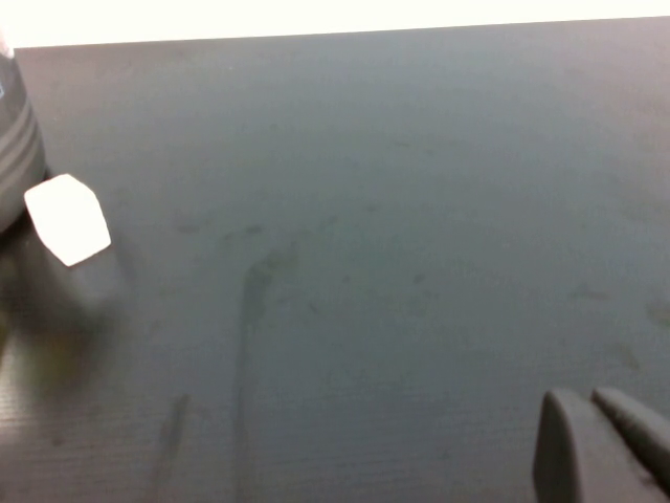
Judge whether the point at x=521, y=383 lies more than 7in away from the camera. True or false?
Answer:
True.
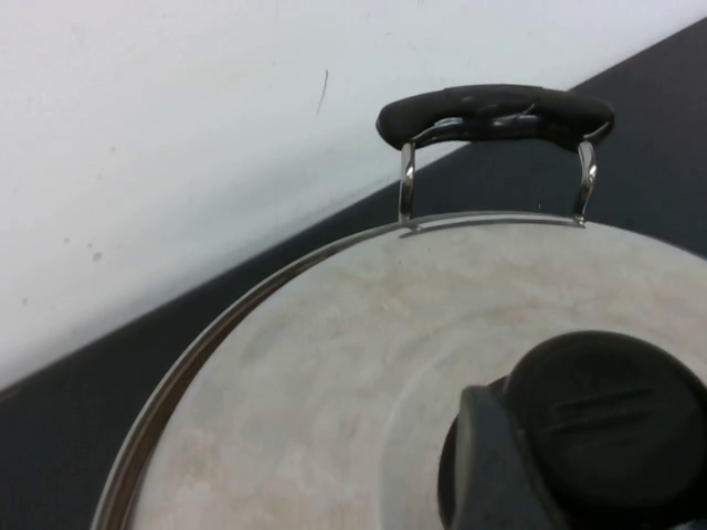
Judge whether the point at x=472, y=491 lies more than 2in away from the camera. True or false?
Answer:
True.
